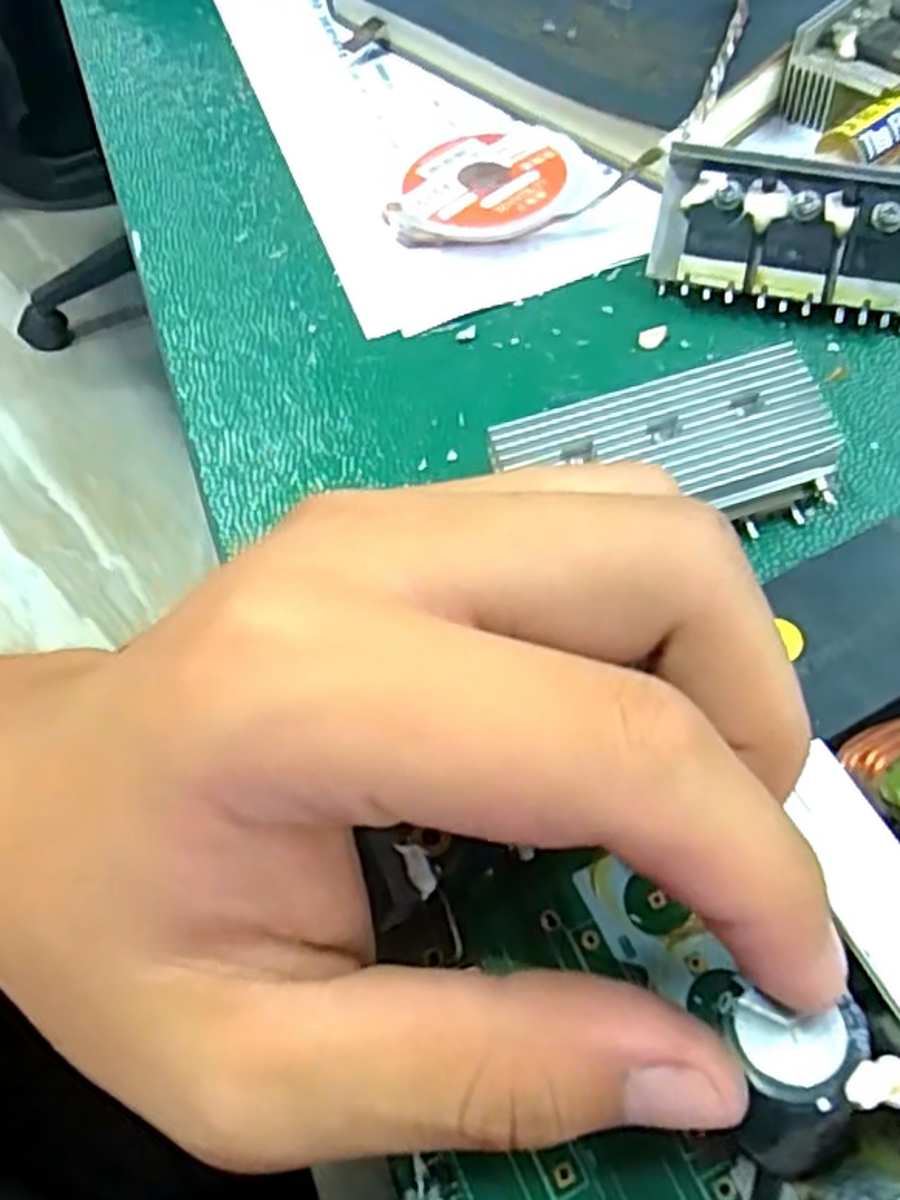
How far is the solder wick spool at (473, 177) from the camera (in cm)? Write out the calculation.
Opposite edges: (383, 210), (586, 173)
Physical span ≈ 5.6 cm
Span in the image = √((586 − 383)² + (210 − 173)²) = 206 px
Focal length ≈ 890 px
Distance = focal length × physical span ÷ span in the image = 890 × 5.6 ÷ 206 = 24.2 cm
